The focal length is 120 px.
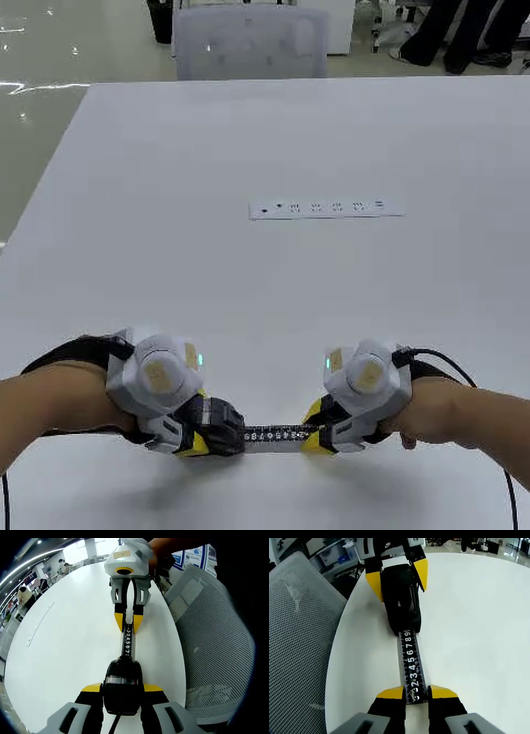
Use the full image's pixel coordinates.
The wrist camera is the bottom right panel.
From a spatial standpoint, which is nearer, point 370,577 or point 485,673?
point 485,673

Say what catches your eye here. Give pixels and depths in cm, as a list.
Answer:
- blade (410, 658): 13.5 cm
- tape measure (402, 608): 14.1 cm

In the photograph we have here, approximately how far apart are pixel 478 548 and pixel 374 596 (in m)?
4.604

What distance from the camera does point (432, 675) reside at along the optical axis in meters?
0.132

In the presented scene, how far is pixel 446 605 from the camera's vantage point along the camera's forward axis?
198 mm

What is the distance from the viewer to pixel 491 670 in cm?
11.5

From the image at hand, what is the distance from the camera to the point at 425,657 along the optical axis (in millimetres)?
149

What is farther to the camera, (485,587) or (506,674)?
(485,587)

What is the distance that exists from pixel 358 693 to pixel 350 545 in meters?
1.086

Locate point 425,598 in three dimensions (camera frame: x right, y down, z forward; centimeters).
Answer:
(4.9, -7.3, 21.8)

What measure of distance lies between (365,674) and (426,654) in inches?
3.43

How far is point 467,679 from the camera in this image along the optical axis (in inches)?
4.67

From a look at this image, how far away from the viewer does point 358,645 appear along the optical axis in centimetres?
18.2

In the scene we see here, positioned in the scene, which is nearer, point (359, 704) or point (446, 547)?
point (359, 704)

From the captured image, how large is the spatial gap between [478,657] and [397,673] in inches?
4.35

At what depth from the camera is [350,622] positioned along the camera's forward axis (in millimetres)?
218

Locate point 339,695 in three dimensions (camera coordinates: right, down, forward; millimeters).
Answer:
(-88, 84, 137)

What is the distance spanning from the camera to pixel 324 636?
20.9cm
